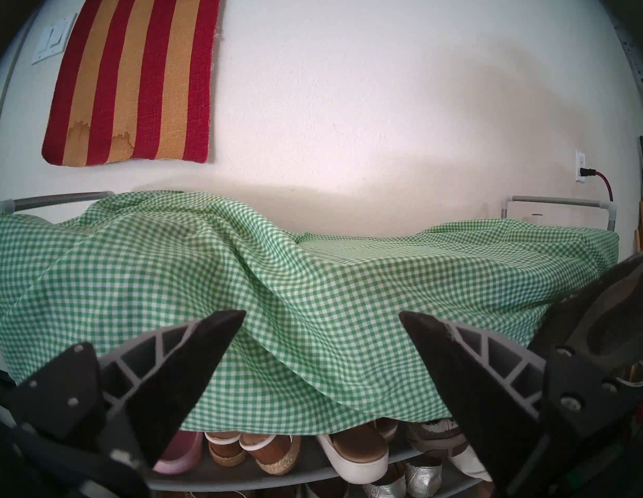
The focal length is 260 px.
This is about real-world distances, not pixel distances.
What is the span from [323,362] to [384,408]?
0.067 metres

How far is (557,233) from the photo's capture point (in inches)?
11.80

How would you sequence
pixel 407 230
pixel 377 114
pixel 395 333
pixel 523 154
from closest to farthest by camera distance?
pixel 395 333
pixel 377 114
pixel 407 230
pixel 523 154

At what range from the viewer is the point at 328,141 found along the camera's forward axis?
0.511 metres

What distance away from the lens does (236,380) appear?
0.582ft

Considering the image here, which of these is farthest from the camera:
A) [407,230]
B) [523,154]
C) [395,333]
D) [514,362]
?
[523,154]

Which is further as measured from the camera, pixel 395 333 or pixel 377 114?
pixel 377 114

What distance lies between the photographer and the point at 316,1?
45.6 cm

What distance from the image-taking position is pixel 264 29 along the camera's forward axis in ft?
1.470

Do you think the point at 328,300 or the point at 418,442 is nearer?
the point at 328,300

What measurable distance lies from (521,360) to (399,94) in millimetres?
606

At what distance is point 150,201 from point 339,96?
408 mm

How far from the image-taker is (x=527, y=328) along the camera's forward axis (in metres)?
0.229

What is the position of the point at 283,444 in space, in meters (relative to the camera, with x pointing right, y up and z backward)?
(-0.046, -0.238, -0.282)

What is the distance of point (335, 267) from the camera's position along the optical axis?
20.0 cm

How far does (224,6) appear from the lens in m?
0.422

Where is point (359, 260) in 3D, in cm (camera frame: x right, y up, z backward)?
(3.2, -1.0, -21.1)

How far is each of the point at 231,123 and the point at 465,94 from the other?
1.816 feet

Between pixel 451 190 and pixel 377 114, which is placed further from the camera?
pixel 451 190

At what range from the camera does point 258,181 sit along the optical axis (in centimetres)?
49.4

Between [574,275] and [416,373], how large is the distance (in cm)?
22.7

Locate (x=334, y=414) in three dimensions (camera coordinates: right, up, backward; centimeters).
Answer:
(1.1, -14.2, -20.7)

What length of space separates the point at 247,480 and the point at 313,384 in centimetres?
21.2
